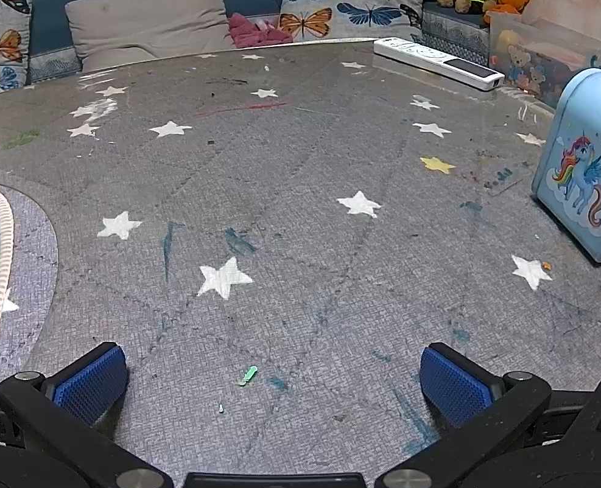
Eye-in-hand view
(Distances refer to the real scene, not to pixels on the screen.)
the spot at (x=432, y=50) distance from the spot at (x=337, y=79): 14.2 centimetres
camera distance difference the spot at (x=432, y=50) vs the spot at (x=137, y=157): 19.1 centimetres
measured depth of the spot at (x=312, y=188): 25.0 centimetres
less depth (the spot at (x=337, y=79) vs the spot at (x=2, y=253)): the spot at (x=2, y=253)
the spot at (x=374, y=309) depth (from camera): 17.7 centimetres
the spot at (x=312, y=188) / the spot at (x=358, y=177) distance: 3.1 centimetres
the spot at (x=358, y=177) camera depth: 26.1 centimetres
point-to-point distance the spot at (x=137, y=157)–the spot at (x=2, y=253): 11.0 centimetres
